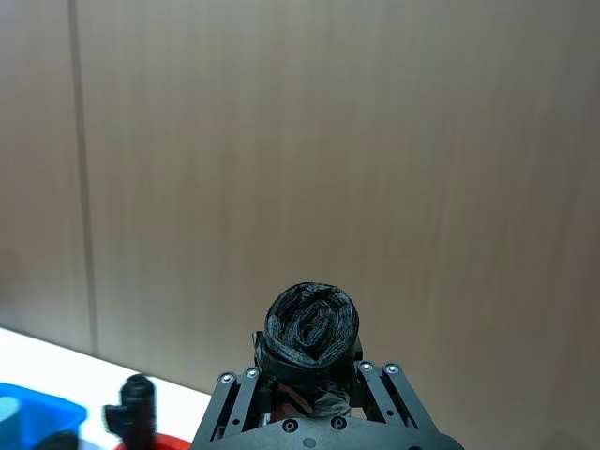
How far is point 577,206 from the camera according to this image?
1.289 feet

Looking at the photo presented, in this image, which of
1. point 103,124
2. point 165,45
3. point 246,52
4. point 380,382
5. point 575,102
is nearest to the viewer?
point 380,382

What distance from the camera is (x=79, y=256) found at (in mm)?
645

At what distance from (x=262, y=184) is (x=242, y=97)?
11.8 cm

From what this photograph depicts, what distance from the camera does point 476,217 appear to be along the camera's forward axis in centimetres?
42.8

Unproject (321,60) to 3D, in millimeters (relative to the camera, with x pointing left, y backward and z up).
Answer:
(-28, -447, 201)

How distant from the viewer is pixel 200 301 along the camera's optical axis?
1.909 feet

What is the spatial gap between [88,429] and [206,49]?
22.25 inches

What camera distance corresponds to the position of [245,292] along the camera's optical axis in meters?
0.552

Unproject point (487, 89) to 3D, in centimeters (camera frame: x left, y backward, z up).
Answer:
(-20.5, -39.8, 14.8)

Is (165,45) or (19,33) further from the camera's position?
(19,33)

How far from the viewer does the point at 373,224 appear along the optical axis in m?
0.468

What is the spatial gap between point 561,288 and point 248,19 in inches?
19.38

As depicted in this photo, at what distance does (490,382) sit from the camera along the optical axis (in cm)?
46.2

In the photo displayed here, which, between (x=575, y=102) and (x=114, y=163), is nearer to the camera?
(x=575, y=102)

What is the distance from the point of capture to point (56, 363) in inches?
26.10

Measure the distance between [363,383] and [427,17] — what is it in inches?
16.05

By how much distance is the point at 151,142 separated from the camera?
1.805 ft

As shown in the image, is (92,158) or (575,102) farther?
(92,158)

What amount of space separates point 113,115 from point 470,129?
50.1 centimetres

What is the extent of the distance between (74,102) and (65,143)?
7.1 cm

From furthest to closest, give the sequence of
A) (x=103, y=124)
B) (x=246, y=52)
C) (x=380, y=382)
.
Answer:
(x=103, y=124) > (x=246, y=52) > (x=380, y=382)

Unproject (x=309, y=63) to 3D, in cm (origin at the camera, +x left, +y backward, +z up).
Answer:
(-1.4, -45.2, 20.0)
